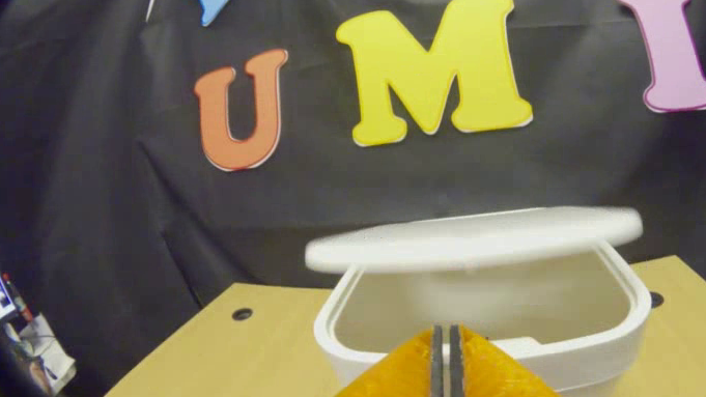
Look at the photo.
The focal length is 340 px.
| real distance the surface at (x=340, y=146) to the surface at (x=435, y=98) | 22 centimeters |
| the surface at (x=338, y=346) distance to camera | 17 centimeters |
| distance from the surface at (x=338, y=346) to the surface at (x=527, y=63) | 56 centimeters |
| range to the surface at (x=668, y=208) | 41 centimeters |
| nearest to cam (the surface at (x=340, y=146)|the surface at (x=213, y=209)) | the surface at (x=340, y=146) |
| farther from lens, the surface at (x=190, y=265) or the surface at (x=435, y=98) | the surface at (x=190, y=265) |
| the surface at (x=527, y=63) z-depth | 47 centimeters |
